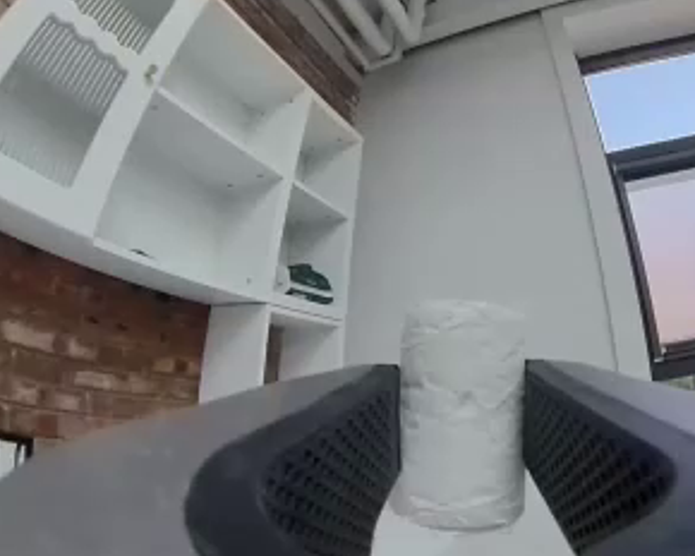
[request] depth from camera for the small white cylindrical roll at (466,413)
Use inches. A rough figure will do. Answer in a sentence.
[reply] The estimated depth of the small white cylindrical roll at (466,413) from the camera is 4 in.
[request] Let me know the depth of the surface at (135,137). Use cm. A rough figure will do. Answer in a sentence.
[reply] The surface at (135,137) is at a depth of 87 cm.
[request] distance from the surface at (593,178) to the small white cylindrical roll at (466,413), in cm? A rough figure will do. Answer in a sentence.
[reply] The small white cylindrical roll at (466,413) lies at a distance from the surface at (593,178) of about 129 cm.
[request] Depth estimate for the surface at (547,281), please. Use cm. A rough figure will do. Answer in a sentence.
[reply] The camera is separated from the surface at (547,281) by 109 cm.
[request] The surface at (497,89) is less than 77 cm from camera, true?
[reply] No
